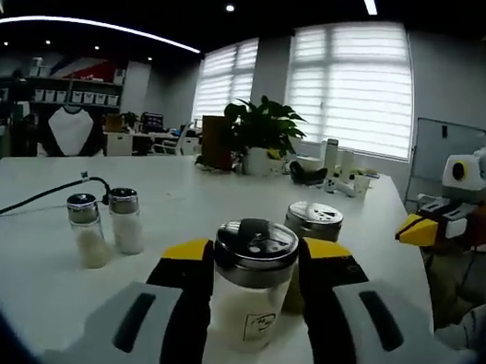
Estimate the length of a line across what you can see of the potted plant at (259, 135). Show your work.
True size: about 29.6 cm
Opposite edges: (231, 141), (296, 128)
Apparent size = sqrt((296 - 231)^2 + (141 - 128)^2) = 66 px
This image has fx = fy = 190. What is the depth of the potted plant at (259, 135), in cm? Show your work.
Distance from the camera = focal length * true size / apparent size = 190 * 29.6 / 66 = 85.2 cm
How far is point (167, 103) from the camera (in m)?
4.853
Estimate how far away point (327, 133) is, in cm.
228.5
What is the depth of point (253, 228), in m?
0.123
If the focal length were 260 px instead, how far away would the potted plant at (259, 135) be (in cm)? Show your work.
Distance from the camera = focal length * true size / apparent size = 260 * 29.6 / 66 = 116.6 cm
